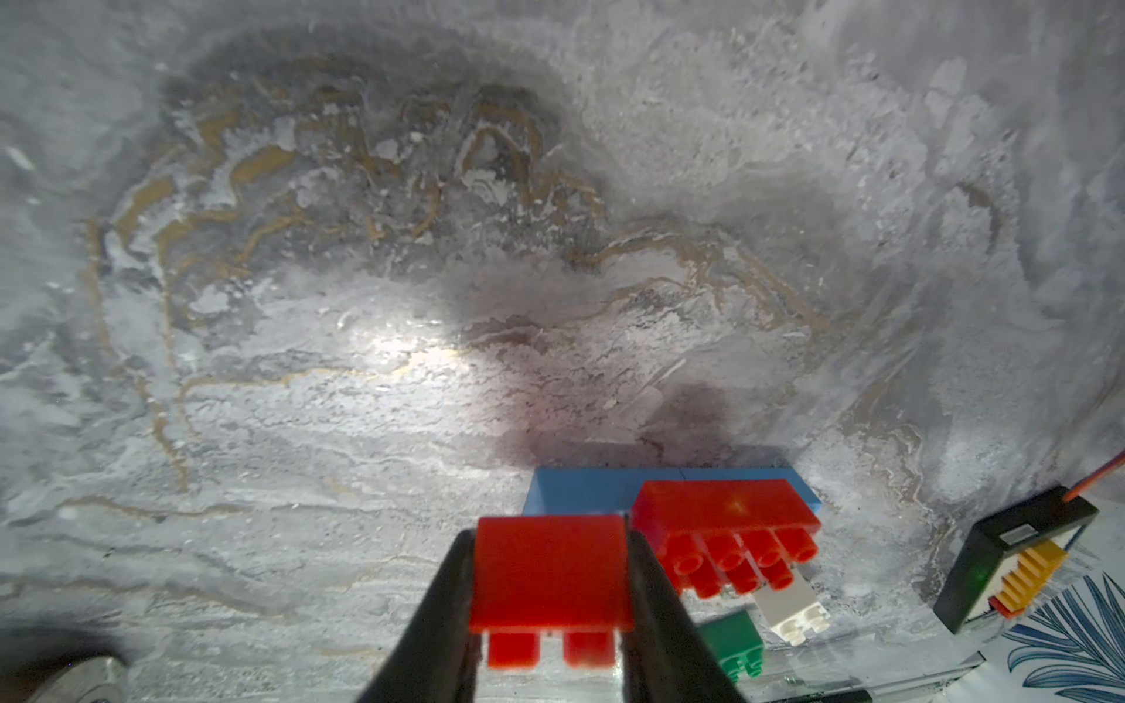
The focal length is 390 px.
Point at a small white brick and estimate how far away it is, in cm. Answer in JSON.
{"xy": [791, 608], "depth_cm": 23.0}
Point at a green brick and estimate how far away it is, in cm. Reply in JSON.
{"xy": [732, 638], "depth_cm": 24.6}
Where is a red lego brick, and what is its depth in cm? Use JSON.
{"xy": [724, 531], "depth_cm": 13.6}
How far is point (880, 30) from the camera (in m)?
0.098
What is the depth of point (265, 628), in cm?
16.3
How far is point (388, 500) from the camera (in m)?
0.142
